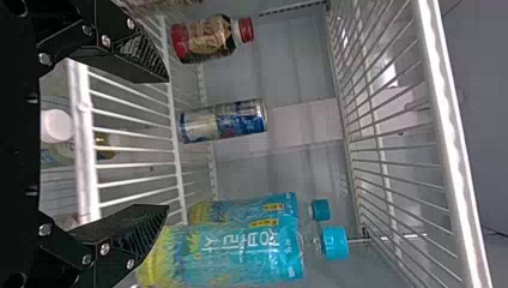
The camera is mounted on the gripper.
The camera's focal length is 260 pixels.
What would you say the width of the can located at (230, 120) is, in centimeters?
4.9 cm
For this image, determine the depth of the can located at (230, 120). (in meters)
0.375 m
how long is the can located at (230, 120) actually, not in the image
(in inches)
5.1 in
